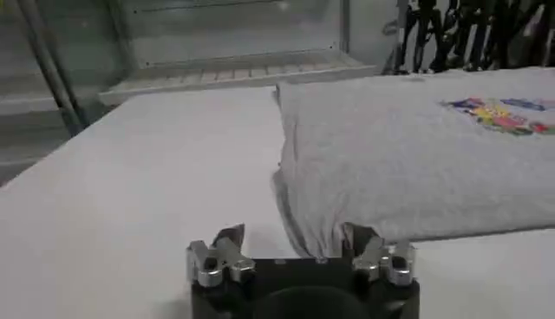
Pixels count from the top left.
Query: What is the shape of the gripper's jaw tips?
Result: The jaw tips are angular and taper to points.
Query: Please report the distance between the lens and the T-shirt at pixel (x=417, y=164). I need it in m. Digits only.
Result: 0.302
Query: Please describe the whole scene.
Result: A grey garment with a colourful print is spread out on a white tabletop, and a black and silver gripper reaches in from the bottom of the view. Behind the table there is pale shelving, with a cluster of dark objects in the upper right.
Query: I'd like to know which is nearer the camera: point (x=520, y=19) or point (x=284, y=222).
Result: point (x=284, y=222)
Query: What's farther from the viewpoint: point (x=262, y=229) or point (x=36, y=108)?
Result: point (x=36, y=108)
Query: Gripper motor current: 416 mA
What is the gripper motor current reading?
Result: The gripper motor current is 416 mA.
Query: What is the distance between point (x=520, y=19) and the T-shirt at pixel (x=417, y=164), measured point to point in m? Digits only.
Result: 1.391
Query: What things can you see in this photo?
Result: I can see a grey shirt on a white table, the gripper's jaws, metal shelving and some dark objects in the background.
